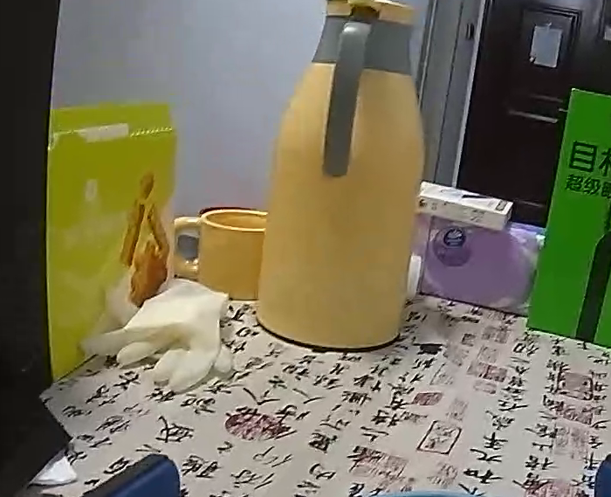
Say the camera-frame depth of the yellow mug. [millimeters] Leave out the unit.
704

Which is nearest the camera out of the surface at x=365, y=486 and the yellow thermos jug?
surface at x=365, y=486

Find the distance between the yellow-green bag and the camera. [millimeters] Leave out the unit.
525

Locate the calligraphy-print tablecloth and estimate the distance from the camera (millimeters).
x=480, y=409, 511 mm

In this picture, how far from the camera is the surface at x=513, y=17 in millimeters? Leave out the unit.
4740

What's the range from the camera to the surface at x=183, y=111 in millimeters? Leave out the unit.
3354

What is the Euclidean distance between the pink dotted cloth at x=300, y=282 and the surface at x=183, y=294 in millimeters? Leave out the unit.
no pink dotted cloth in this image

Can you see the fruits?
no

